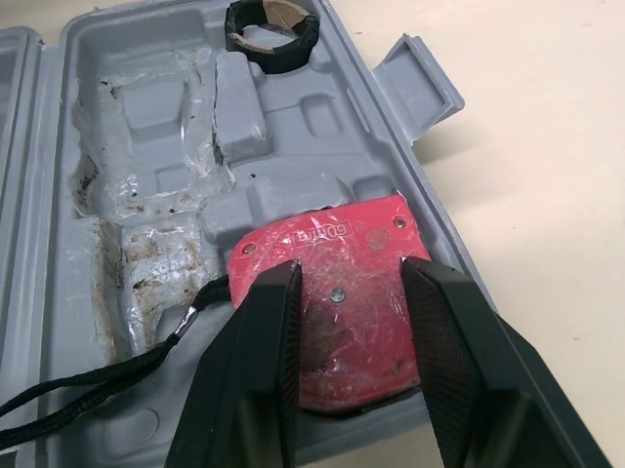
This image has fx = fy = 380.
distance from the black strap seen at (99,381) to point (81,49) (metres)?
roughly 0.155 metres
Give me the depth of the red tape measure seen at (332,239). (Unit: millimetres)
roughly 113 millimetres
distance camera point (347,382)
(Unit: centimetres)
roughly 9.2 centimetres
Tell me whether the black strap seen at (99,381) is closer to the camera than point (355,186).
yes
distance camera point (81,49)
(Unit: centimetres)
roughly 17.4 centimetres
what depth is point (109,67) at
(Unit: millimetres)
roughly 183 millimetres
